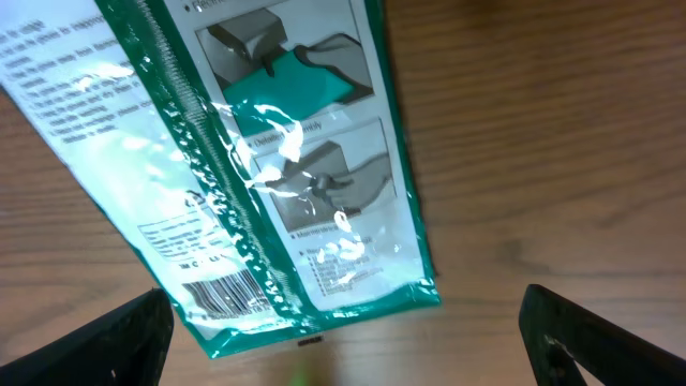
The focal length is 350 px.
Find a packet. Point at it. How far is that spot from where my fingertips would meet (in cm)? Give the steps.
Where the fingertips would meet: pixel (339, 319), depth ≈ 9.5 cm
Packet: pixel (232, 149), depth ≈ 14.2 cm
Ahead = object depth − fingertip depth = 14.2 − 9.5 = 4.7 cm
Right of the fingertips ≈ -4.4 cm
Down from the fingertips ≈ -5.2 cm
Distance = √(ahead² + right² + down²) = √(4.7² + (-4.4)² + (-5.2)²) = 8.3 cm
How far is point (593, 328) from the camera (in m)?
0.07
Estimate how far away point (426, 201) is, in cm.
17.0
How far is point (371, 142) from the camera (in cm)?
14.7
